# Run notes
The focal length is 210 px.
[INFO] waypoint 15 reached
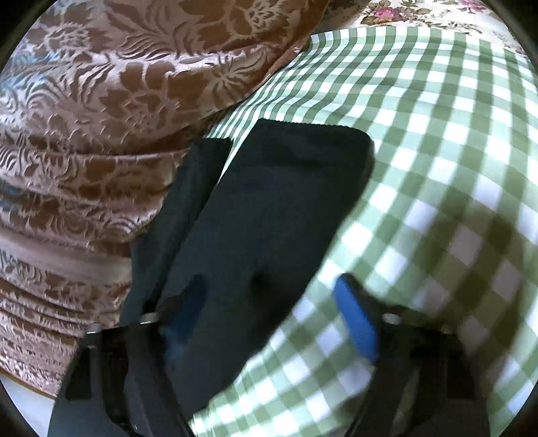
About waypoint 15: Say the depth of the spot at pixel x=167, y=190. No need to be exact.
42 cm.
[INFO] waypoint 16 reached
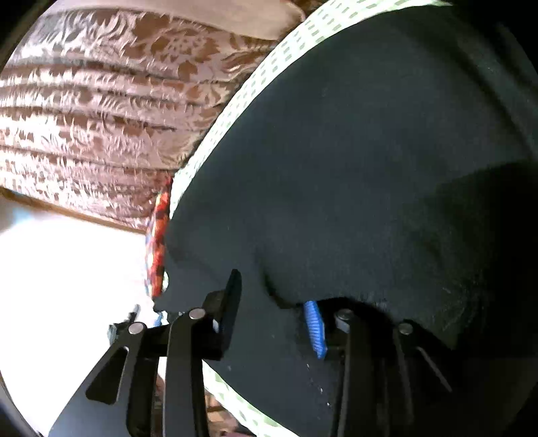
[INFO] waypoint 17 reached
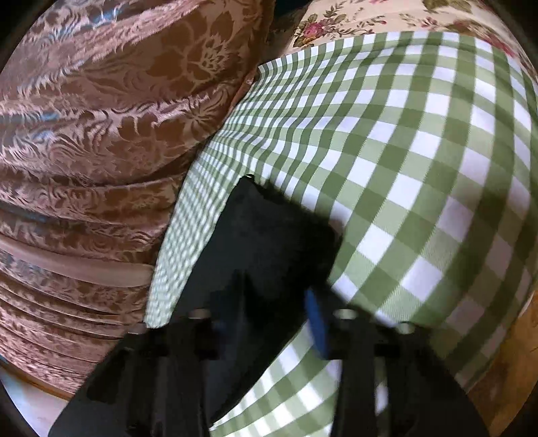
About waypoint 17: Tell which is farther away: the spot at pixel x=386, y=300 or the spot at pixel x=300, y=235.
The spot at pixel x=300, y=235.
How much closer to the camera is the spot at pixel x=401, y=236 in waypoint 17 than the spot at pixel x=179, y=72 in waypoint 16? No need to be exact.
22 cm.
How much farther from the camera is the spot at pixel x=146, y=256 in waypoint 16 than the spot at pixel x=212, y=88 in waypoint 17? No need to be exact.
44 cm.
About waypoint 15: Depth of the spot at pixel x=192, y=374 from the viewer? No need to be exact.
15 cm.
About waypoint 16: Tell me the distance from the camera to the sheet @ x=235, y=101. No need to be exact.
36 cm.
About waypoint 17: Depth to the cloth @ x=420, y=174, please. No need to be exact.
8 cm.
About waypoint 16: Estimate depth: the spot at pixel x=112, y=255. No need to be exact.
151 cm.
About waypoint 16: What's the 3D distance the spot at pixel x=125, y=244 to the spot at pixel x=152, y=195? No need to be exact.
121 cm.
